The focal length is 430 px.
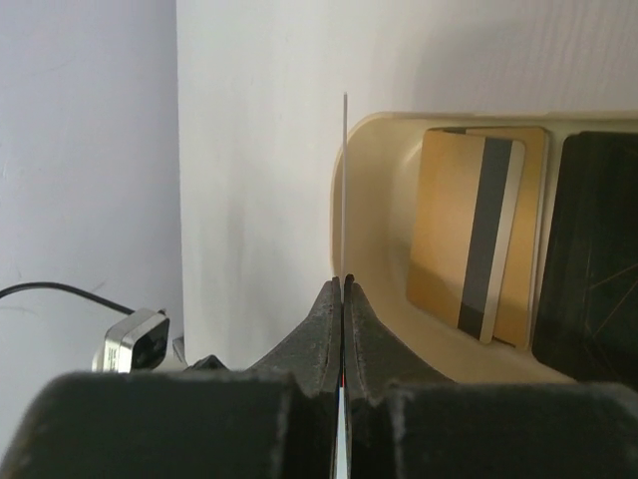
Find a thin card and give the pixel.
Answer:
[344,180]

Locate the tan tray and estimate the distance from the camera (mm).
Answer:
(366, 211), 212 mm

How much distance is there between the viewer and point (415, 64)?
207 millimetres

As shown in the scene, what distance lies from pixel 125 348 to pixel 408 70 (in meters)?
0.246

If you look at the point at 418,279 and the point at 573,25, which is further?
the point at 418,279

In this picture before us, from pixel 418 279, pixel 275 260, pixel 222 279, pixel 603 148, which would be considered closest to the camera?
pixel 603 148

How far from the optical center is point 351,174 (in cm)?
20.2

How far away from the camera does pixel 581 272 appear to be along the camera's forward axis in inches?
5.61

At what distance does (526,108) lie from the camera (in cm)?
16.0

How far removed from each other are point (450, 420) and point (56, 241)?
0.685 metres

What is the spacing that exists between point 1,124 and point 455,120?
1.833ft

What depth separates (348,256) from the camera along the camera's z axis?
0.215m

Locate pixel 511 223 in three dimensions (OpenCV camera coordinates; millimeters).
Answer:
(76, -6, 164)

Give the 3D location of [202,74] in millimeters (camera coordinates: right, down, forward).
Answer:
(-126, -180, 478)

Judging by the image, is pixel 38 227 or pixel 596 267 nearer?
pixel 596 267

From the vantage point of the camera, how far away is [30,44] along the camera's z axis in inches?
20.27

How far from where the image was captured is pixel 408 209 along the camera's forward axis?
21.4cm

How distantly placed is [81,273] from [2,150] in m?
0.191

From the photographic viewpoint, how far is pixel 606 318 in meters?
0.137
